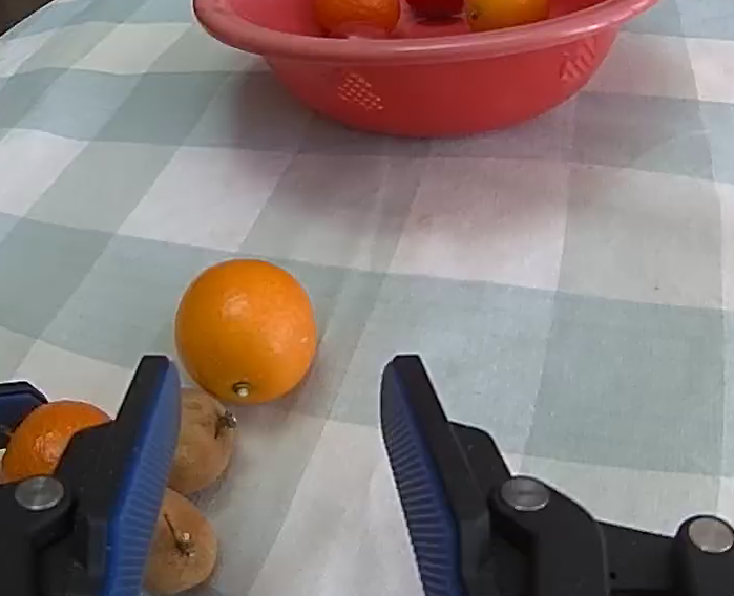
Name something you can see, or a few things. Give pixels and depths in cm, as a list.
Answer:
- orange (245, 330): 15.9 cm

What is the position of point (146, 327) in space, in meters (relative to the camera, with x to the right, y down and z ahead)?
(-0.071, 0.011, 0.201)

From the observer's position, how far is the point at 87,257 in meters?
0.226

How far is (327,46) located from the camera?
0.176m

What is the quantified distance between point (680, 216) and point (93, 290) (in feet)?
0.667

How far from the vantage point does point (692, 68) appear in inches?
9.62

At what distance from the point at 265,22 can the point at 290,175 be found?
0.078 metres

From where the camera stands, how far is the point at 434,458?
0.094m

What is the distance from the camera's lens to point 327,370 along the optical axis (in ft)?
0.596

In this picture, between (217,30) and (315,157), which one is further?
(315,157)

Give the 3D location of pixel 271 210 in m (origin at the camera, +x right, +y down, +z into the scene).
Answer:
(-0.034, -0.031, 0.229)

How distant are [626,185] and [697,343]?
6.6cm

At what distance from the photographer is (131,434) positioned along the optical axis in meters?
0.092

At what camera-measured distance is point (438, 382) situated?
174mm

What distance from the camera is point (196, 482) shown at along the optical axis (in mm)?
151

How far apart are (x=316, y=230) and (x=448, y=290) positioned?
0.053 meters

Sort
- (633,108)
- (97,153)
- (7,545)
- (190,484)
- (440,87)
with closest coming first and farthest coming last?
(7,545) < (190,484) < (440,87) < (633,108) < (97,153)

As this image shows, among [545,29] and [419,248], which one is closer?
[545,29]
